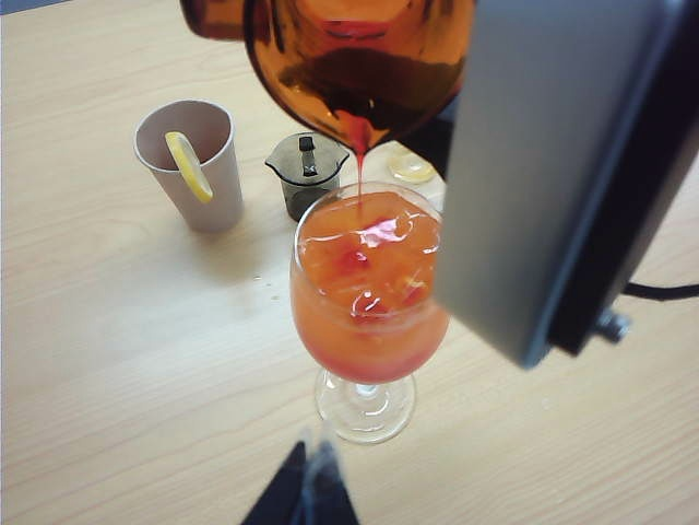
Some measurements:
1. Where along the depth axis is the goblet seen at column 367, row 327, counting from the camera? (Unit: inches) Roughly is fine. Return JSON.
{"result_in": 7}
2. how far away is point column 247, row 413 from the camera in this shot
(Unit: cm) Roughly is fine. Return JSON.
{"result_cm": 36}
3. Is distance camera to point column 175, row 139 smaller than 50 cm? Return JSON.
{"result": true}
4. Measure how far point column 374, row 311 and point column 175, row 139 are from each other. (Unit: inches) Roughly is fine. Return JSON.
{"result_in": 9}
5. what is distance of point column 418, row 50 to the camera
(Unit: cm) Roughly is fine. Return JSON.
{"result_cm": 13}
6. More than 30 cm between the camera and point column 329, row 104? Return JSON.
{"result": false}
